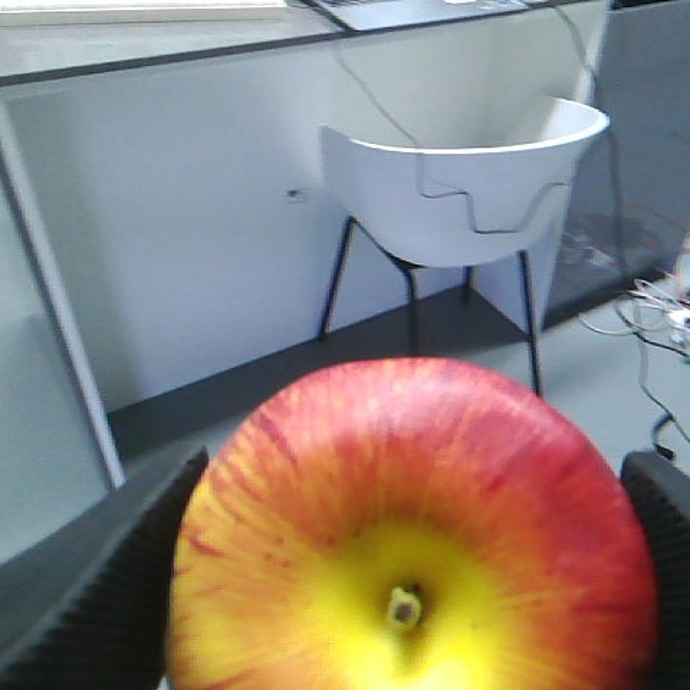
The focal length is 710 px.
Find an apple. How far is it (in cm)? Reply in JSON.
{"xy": [406, 525], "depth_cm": 9.7}
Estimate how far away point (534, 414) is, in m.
0.105
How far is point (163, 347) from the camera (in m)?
1.692
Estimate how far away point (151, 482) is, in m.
0.103
